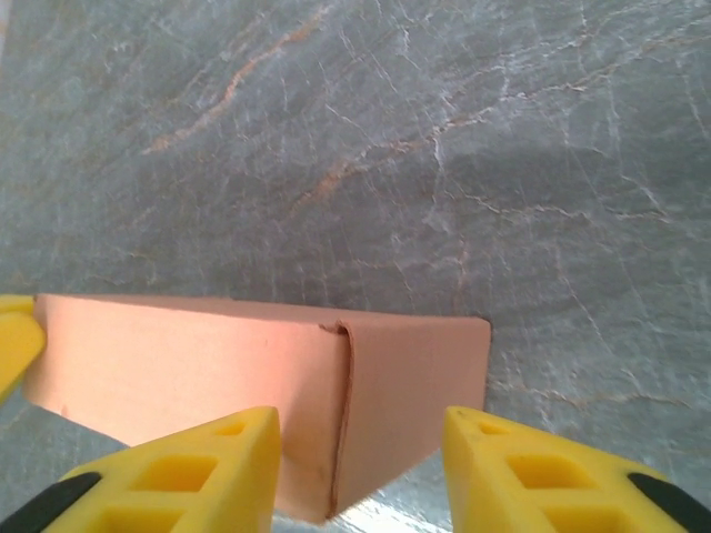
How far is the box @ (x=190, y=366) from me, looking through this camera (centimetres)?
About 12.0 cm.

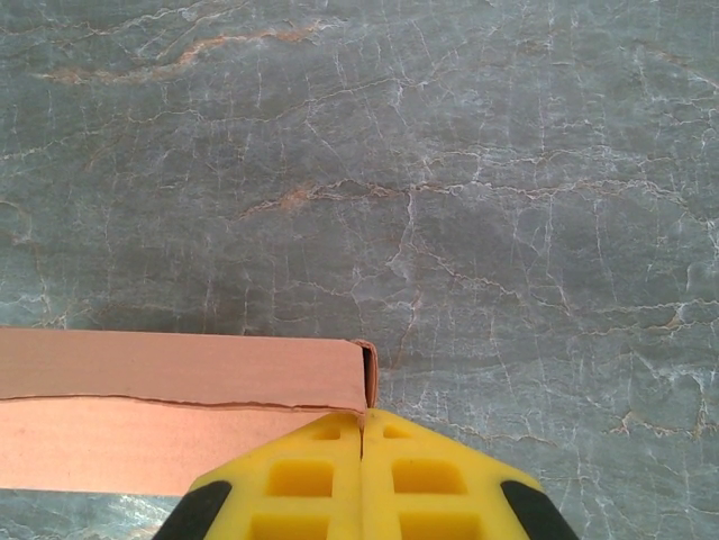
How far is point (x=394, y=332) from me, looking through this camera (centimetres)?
About 21.7 cm.

